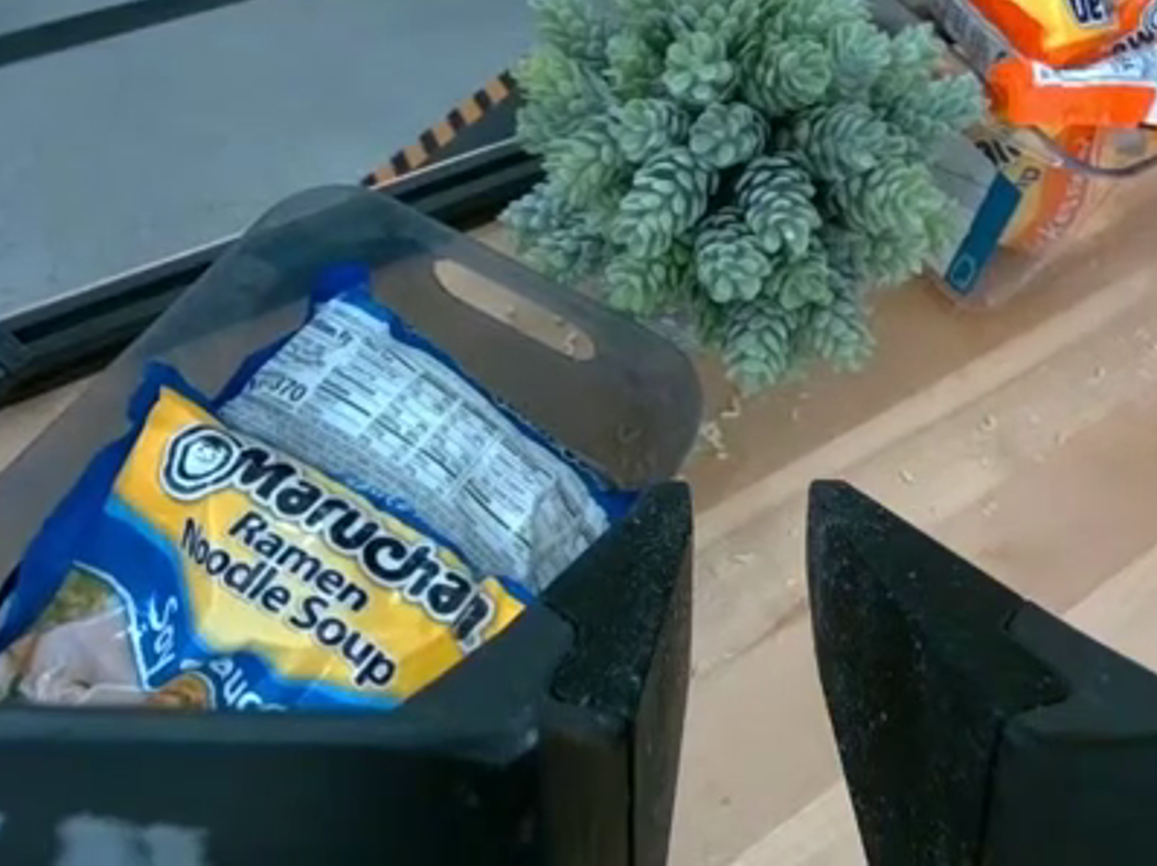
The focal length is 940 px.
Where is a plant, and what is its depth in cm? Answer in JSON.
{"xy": [736, 120], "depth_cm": 26.3}
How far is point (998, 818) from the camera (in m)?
0.058
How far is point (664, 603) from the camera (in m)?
0.075
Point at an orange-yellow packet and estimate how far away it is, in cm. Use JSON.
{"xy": [1155, 85], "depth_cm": 31.9}
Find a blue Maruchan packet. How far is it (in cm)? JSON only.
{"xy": [353, 396], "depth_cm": 27.9}
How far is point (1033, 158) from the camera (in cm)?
31.7
